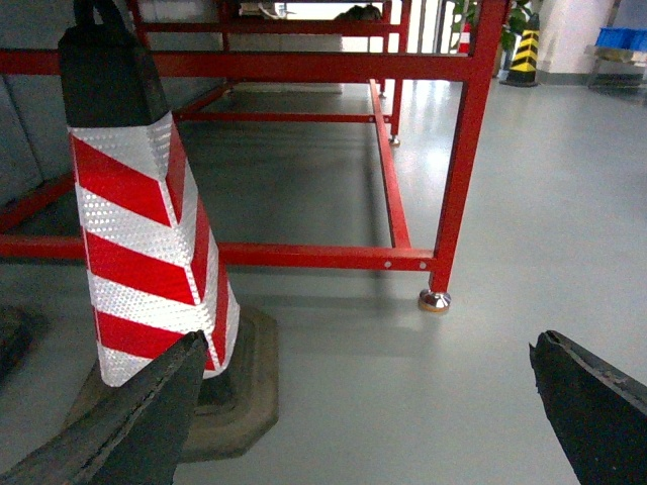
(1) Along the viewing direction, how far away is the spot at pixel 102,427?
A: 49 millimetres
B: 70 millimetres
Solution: B: 70 millimetres
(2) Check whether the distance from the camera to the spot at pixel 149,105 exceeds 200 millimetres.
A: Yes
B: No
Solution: A: Yes
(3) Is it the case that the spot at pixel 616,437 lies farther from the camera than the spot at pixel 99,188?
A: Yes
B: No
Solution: B: No
